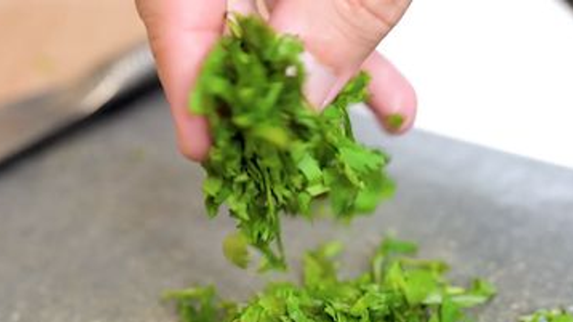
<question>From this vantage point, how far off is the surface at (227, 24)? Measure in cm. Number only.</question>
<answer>33.6</answer>
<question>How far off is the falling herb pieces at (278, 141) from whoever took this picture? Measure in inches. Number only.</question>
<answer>12.6</answer>
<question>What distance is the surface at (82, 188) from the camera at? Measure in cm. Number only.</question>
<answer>48.7</answer>
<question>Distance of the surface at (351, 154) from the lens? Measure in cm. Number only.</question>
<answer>34.7</answer>
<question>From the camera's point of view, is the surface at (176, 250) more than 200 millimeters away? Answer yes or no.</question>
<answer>Yes.</answer>
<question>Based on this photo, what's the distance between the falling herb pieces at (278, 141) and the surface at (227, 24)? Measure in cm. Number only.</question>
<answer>3.4</answer>
